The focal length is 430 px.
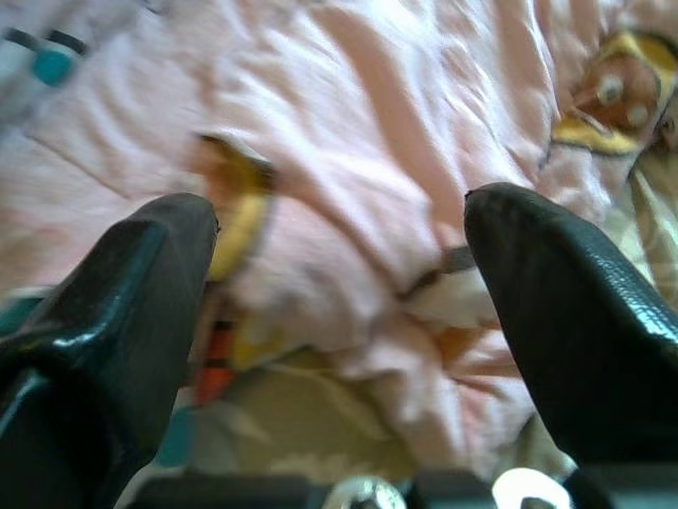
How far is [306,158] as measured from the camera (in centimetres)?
16.8

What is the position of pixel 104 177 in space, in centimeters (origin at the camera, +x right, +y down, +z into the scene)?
(-14.1, -4.4, 25.8)

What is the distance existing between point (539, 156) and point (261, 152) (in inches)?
5.94

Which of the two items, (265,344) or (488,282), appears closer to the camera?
(488,282)

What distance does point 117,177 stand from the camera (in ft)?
0.848

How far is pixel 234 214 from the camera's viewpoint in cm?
15.4

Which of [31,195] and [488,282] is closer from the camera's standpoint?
[488,282]

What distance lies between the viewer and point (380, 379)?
0.625 ft

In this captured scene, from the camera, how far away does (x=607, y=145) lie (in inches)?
8.80

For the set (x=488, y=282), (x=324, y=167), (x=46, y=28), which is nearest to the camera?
(x=488, y=282)

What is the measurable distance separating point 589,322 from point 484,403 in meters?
0.142

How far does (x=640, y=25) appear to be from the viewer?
0.726ft

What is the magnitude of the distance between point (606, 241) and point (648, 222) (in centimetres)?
22.8

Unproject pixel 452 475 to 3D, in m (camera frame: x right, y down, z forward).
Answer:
(0.013, 0.025, 0.047)

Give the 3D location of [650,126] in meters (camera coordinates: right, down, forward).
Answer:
(0.171, -0.066, 0.226)

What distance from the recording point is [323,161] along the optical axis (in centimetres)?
17.1

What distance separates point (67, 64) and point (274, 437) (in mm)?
293

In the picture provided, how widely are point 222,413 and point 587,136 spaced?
241 mm

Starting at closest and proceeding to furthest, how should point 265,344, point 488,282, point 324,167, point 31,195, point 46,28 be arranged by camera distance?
1. point 488,282
2. point 324,167
3. point 265,344
4. point 31,195
5. point 46,28

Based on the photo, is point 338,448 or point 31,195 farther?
point 31,195

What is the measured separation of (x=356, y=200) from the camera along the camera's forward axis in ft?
0.554

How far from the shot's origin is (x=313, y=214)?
160 millimetres

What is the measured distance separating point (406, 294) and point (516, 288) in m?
0.103
